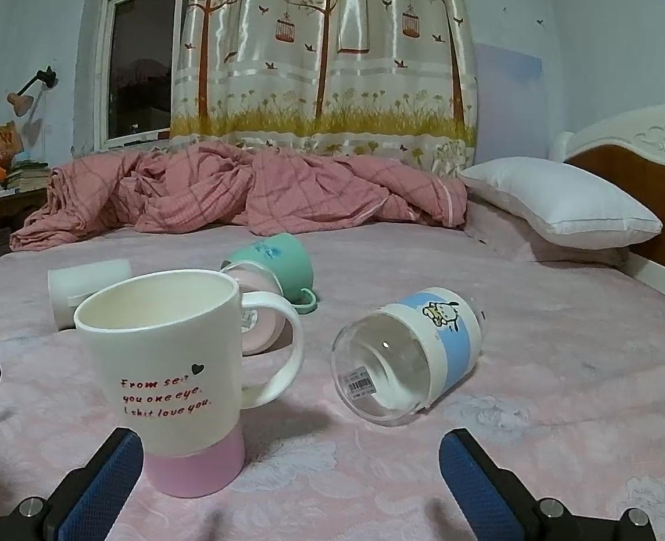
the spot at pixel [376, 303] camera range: 46.4cm
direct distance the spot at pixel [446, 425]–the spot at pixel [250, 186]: 98.7cm
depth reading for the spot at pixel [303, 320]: 40.3cm
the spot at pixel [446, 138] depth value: 120.2cm
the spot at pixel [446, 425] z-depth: 21.1cm
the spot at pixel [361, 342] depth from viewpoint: 24.5cm
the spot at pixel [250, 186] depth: 106.9cm
